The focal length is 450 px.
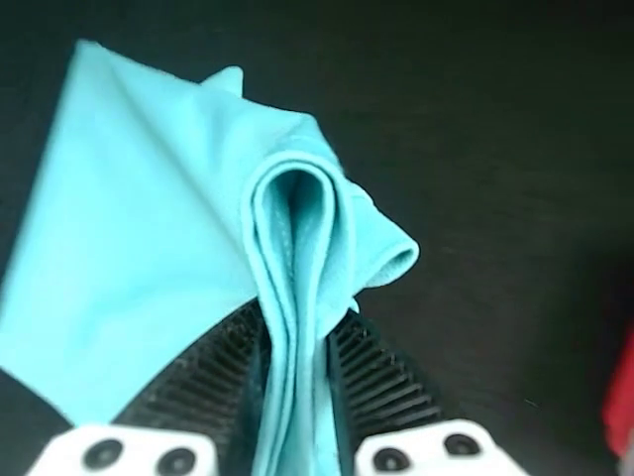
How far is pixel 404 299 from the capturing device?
0.229 metres

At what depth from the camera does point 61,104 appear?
0.207 m

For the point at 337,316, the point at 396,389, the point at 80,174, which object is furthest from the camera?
the point at 80,174

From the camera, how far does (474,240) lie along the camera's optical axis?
225 mm

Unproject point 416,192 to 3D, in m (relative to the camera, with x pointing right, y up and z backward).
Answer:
(0.051, 0.019, -0.220)

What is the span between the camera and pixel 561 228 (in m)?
0.225

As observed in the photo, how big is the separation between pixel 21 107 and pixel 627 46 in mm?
286

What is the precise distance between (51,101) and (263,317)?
0.164 metres

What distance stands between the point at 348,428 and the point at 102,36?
0.201m

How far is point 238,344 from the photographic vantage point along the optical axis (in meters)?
0.105

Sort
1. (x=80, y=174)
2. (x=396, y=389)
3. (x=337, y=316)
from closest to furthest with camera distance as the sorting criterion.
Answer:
(x=396, y=389), (x=337, y=316), (x=80, y=174)

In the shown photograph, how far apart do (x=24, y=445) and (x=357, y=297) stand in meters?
0.188

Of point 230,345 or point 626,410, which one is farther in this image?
point 626,410

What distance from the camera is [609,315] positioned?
0.233 metres

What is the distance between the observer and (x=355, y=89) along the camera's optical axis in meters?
0.211

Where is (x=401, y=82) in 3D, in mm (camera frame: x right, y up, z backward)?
(42, 69, -211)

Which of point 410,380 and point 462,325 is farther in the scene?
point 462,325

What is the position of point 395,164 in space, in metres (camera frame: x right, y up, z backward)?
(0.040, 0.032, -0.217)

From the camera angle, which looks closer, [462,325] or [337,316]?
[337,316]

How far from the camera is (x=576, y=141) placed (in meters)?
0.218

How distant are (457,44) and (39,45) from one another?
19.1 cm

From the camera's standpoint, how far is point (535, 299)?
0.757 ft

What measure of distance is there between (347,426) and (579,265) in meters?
0.194
